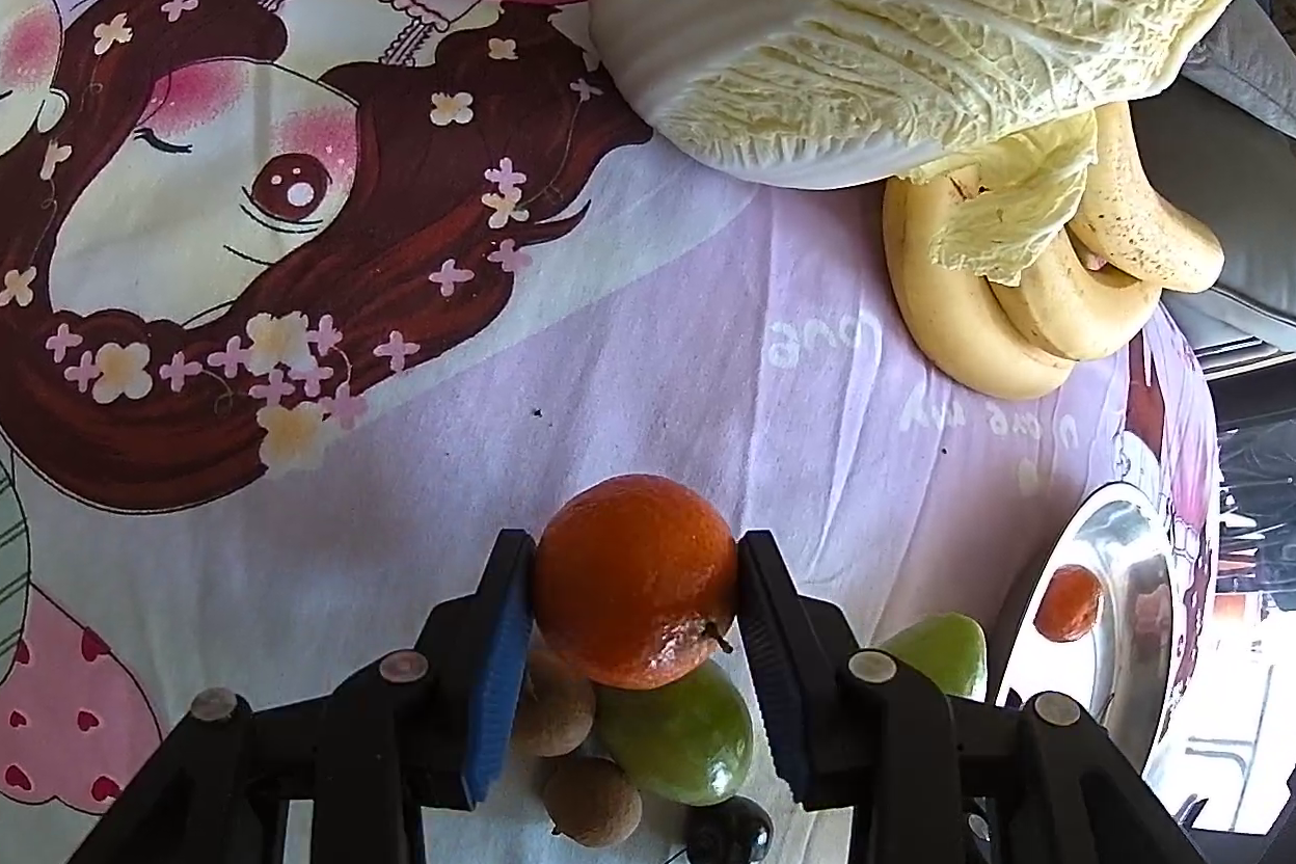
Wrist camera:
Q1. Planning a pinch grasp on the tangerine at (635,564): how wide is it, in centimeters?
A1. Around 3.5 cm, I'd say.

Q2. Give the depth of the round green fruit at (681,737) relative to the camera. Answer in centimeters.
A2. Depth: 12.9 cm.

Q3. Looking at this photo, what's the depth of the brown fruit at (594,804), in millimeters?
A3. Close to 128 mm.

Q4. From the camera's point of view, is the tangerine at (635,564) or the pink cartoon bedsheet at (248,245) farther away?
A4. The pink cartoon bedsheet sits farther back.

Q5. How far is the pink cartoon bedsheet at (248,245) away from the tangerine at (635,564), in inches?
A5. About 4.6 in.

